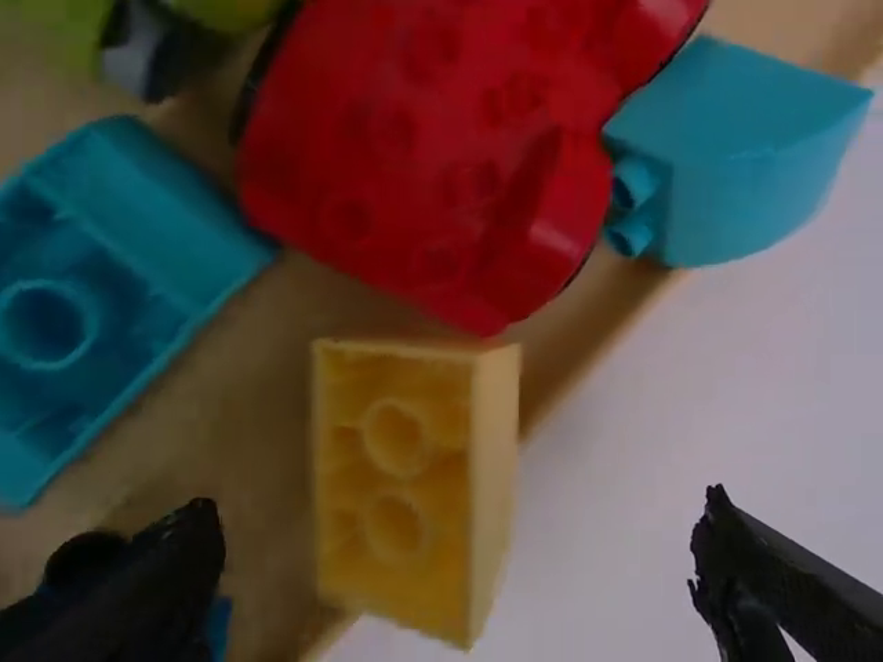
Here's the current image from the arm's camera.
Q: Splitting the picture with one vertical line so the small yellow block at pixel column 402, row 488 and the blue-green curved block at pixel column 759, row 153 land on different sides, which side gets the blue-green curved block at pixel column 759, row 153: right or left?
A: Right.
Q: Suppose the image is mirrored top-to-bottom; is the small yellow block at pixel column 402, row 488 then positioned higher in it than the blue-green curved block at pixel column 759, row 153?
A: Yes.
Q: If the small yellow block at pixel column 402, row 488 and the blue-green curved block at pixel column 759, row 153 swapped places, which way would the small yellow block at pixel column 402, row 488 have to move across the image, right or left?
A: Right.
